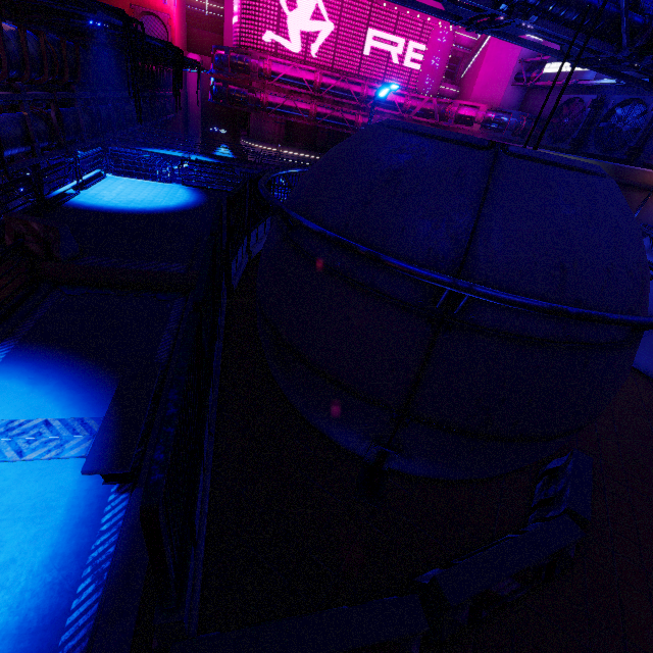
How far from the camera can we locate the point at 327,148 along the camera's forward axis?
129 ft

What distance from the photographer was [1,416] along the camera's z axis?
5.40m

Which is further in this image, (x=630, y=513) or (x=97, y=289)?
(x=97, y=289)

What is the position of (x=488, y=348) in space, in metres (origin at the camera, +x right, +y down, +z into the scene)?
(2.00, 0.27, 4.05)

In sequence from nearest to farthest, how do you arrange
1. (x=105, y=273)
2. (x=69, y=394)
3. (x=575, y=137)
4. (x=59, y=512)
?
(x=59, y=512), (x=69, y=394), (x=105, y=273), (x=575, y=137)

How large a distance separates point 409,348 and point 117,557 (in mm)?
4478

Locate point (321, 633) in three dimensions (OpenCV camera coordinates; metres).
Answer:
(-0.04, 2.97, 3.17)

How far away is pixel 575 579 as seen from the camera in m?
4.88

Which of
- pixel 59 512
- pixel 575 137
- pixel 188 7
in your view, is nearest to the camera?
pixel 59 512

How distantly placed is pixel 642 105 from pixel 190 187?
32.2 metres

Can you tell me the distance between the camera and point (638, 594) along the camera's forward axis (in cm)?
487

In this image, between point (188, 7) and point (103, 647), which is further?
point (188, 7)

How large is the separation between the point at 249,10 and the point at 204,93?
17.0 m

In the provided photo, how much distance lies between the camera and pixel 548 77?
29266 millimetres

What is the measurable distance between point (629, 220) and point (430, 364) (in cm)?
357

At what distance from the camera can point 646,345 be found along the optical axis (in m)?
10.2

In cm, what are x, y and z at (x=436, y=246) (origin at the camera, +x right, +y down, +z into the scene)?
(137, -100, 407)

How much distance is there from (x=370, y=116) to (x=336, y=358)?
11.2 metres

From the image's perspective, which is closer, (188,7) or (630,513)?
(630,513)

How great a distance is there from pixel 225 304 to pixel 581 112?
35775mm

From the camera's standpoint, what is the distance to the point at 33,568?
391 centimetres

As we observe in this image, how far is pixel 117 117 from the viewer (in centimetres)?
2245

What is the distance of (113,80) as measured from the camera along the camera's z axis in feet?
71.7
